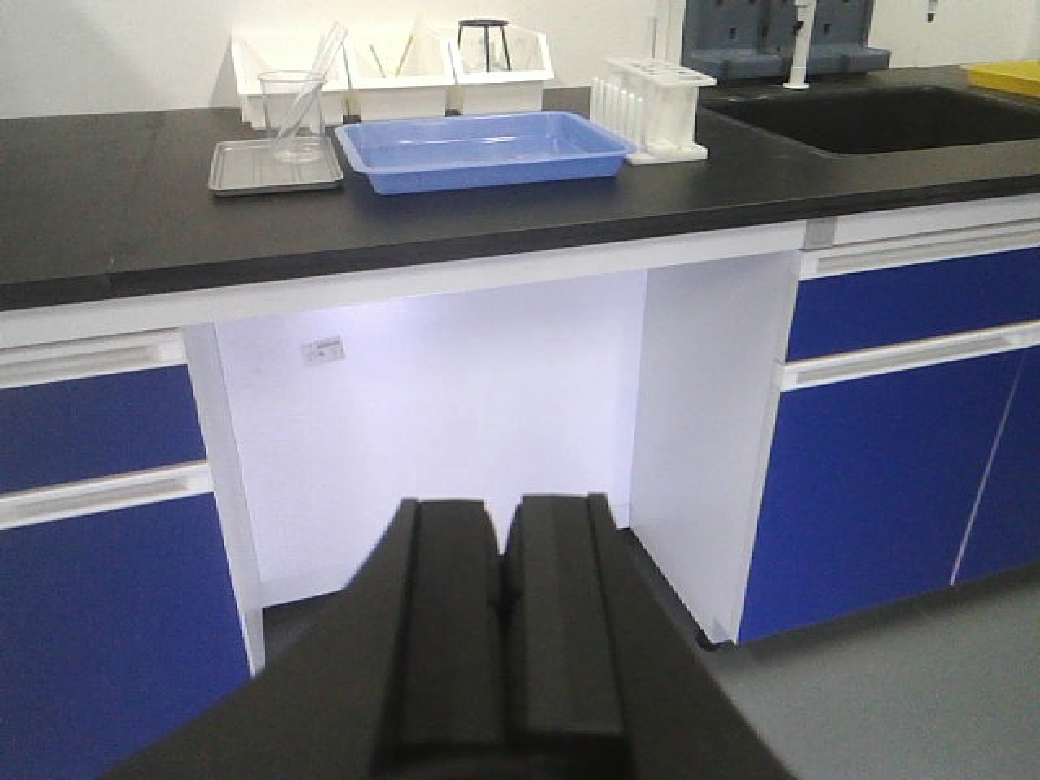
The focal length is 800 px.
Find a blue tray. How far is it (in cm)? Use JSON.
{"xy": [481, 150], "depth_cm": 106.4}
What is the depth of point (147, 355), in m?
0.738
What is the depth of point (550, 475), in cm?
140.1
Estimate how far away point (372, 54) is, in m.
1.367
